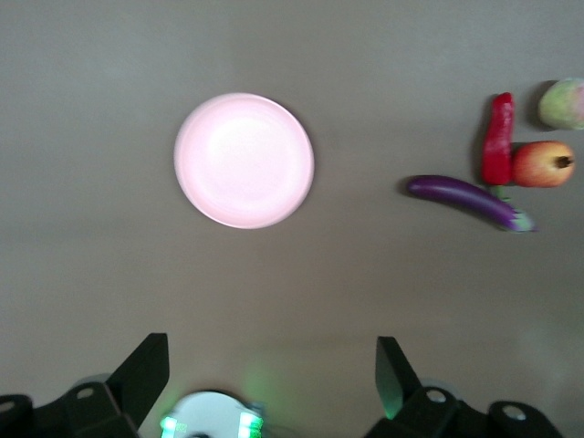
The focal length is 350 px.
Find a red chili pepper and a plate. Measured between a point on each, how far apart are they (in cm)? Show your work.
Red chili pepper: pixel (497, 141), depth ~ 52.3 cm
Plate: pixel (244, 159), depth ~ 53.5 cm
Difference across the image ~ 38.0 cm
Depth difference = 53.5 - 52.3 = 1.2 cm
Distance = sqrt(difference across the image**2 + depth difference**2) = sqrt(38.0**2 + 1.2**2) = 38.0 cm
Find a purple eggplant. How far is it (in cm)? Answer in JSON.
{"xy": [434, 187], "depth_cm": 53.8}
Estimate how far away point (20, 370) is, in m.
0.66
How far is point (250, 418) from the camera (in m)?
0.70
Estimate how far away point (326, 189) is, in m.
0.57
